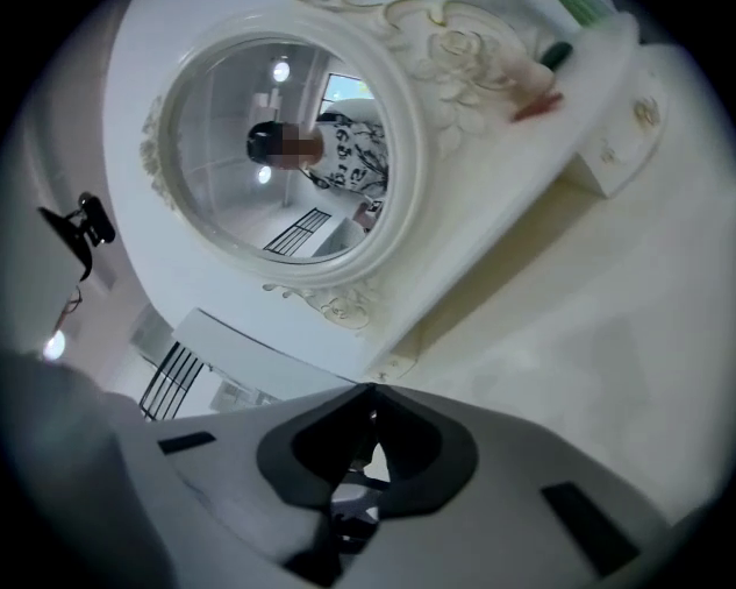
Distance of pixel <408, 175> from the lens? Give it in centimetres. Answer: That's 19.7cm.
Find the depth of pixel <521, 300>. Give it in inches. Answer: It's about 6.5in away.
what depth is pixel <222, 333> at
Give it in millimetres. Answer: I'd say 902mm.
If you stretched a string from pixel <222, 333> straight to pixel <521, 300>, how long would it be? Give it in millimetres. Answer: Roughly 1328mm.
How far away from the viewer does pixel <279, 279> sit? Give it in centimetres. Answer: Roughly 41.1cm.
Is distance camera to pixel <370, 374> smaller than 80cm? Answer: yes
